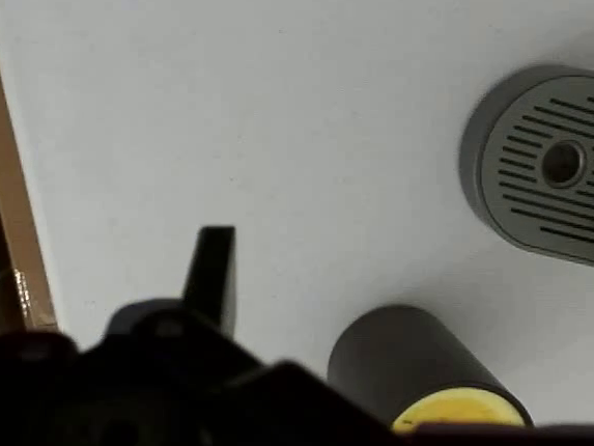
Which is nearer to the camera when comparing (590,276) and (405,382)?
(405,382)

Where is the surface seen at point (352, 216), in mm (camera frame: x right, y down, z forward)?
(34, -4, 456)

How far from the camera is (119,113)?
413 mm

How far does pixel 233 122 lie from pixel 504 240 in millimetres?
188

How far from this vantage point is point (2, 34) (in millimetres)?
393

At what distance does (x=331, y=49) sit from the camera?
0.423 metres

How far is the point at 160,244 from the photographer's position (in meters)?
0.440

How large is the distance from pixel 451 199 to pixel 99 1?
0.234 metres

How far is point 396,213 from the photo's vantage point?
46.1 centimetres

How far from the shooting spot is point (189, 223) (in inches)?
17.30

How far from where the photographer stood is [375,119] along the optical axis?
0.441 meters

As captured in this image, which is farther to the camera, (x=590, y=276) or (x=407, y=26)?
(x=590, y=276)

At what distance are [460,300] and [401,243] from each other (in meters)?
0.058

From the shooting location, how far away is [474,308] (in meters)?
0.492

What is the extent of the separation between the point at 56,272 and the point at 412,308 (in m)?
0.215

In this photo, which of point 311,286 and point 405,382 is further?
point 311,286

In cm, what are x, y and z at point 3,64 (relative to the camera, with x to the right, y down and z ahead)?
(-15.5, -8.4, 39.9)

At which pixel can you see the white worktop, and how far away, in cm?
(263, 54), 41.7 cm
